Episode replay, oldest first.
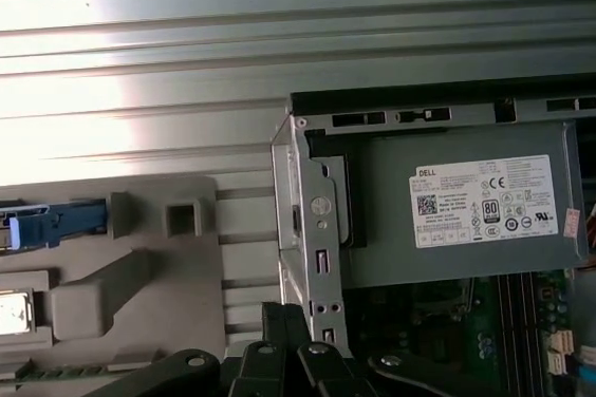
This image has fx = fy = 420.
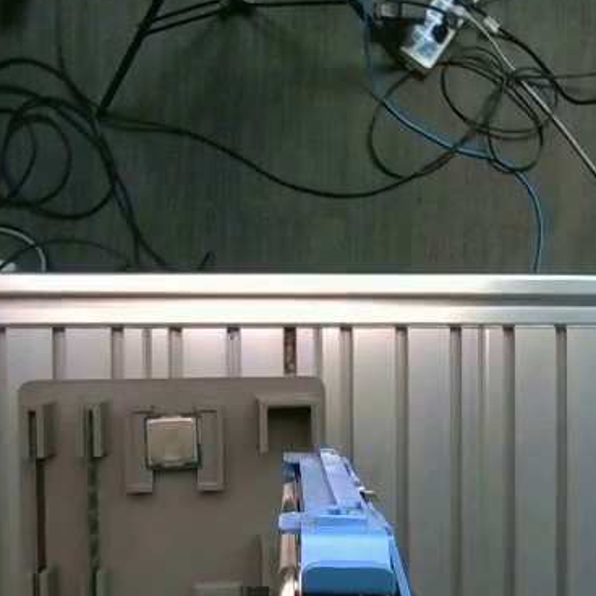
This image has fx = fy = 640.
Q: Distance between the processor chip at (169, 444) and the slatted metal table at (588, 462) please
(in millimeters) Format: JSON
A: {"value_mm": 305}
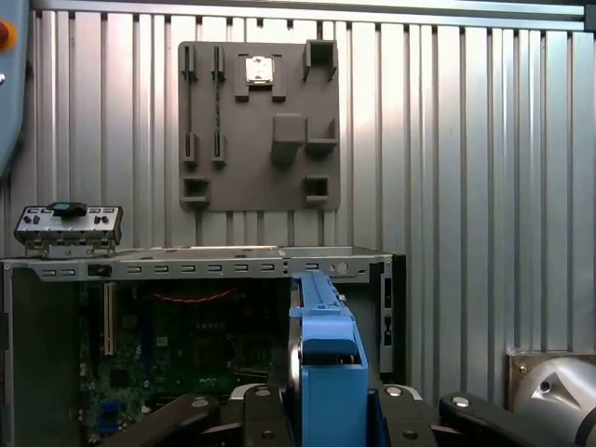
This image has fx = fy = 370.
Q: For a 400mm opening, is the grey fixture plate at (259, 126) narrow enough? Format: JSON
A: {"value": true}
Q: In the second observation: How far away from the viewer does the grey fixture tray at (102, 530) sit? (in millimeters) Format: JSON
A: {"value_mm": 431}
